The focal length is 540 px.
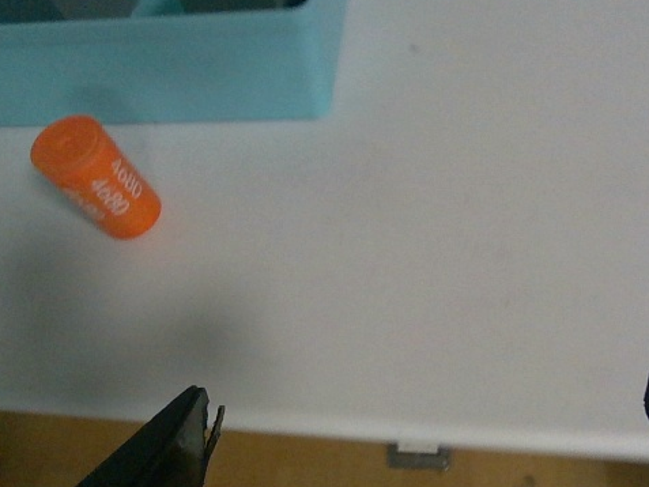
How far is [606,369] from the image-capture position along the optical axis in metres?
0.298

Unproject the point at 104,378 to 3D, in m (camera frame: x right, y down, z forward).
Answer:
(-0.139, 0.086, 0.347)

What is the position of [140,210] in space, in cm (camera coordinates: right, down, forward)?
(-12.6, -2.3, 38.2)

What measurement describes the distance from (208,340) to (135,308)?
2.35 inches

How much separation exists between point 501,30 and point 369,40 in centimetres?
10.9

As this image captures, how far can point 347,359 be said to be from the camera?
1.074 feet

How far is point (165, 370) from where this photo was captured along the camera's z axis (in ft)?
1.127

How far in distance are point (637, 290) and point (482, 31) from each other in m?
0.248

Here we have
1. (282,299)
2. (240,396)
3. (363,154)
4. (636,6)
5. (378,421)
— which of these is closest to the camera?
(378,421)

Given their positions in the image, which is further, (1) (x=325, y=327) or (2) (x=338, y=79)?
(2) (x=338, y=79)

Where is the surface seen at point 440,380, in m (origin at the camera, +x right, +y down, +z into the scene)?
(0.068, 0.080, 0.311)

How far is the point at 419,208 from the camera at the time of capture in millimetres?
371

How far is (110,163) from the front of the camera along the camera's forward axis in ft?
1.128

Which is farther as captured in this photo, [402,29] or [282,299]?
[402,29]

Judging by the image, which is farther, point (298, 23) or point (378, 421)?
point (298, 23)

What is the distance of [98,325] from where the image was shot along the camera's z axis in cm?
36.7

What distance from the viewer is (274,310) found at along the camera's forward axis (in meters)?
0.352

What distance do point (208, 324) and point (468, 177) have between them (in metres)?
0.203

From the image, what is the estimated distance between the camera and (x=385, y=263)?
35.5 centimetres

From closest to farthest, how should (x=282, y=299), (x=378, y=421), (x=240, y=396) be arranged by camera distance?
(x=378, y=421) → (x=240, y=396) → (x=282, y=299)

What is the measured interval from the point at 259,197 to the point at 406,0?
229 mm

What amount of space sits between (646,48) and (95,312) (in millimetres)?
452

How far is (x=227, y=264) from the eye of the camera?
1.231ft
